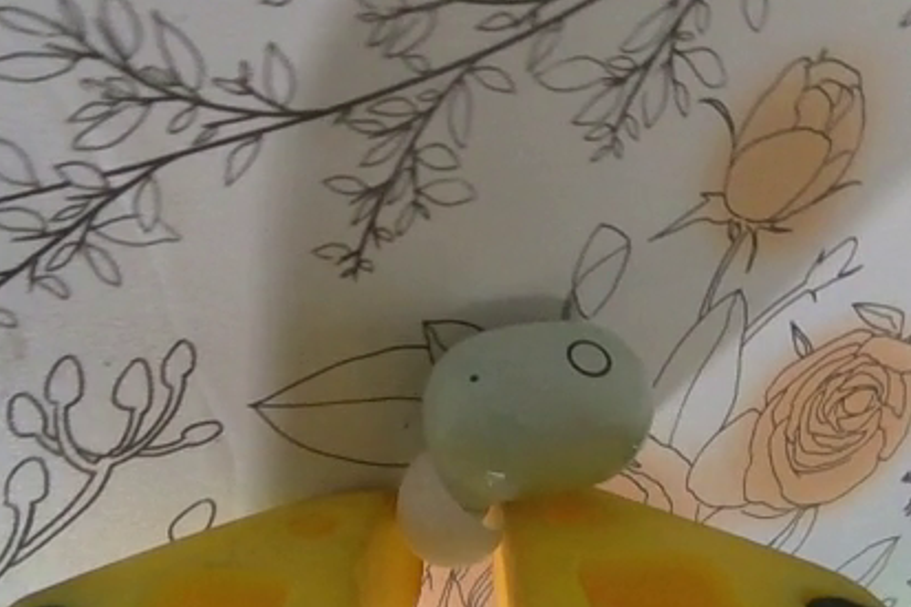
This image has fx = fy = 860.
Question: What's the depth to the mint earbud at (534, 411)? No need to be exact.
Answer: Approximately 8cm

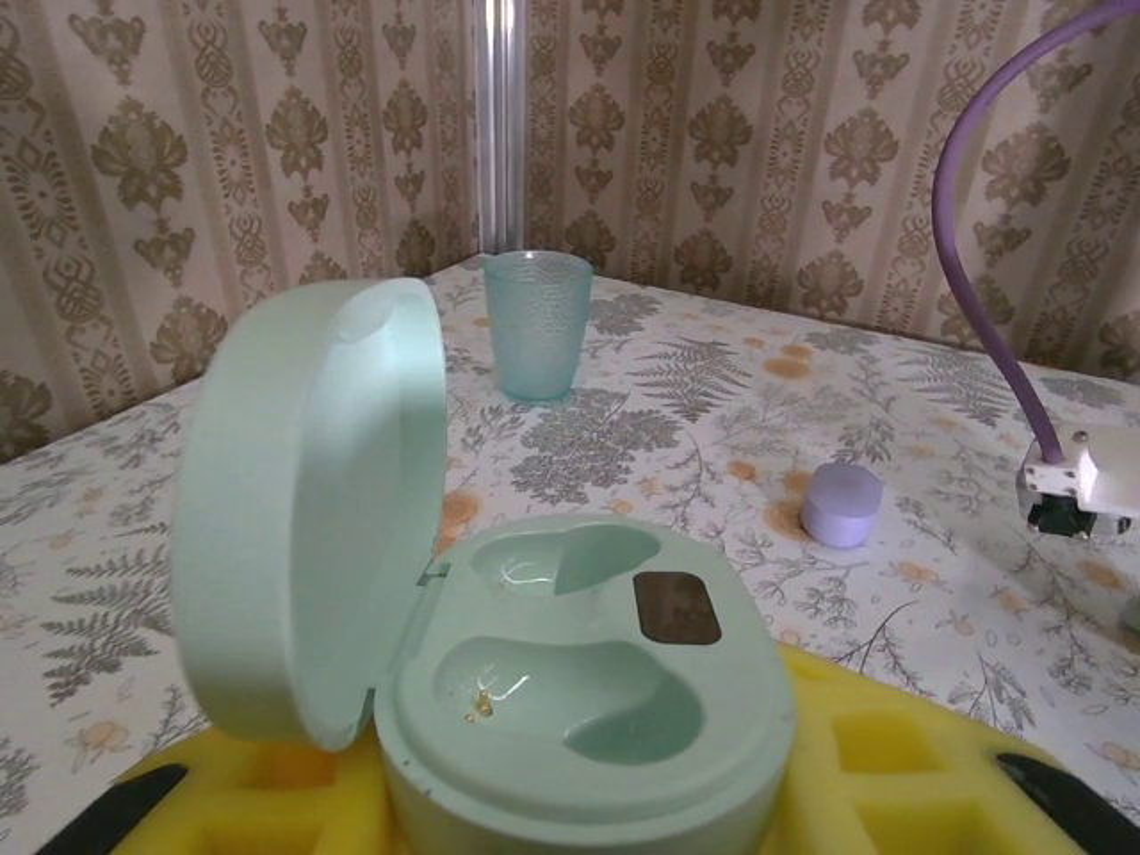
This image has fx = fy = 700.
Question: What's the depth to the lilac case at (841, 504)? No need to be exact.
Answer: Approximately 38cm

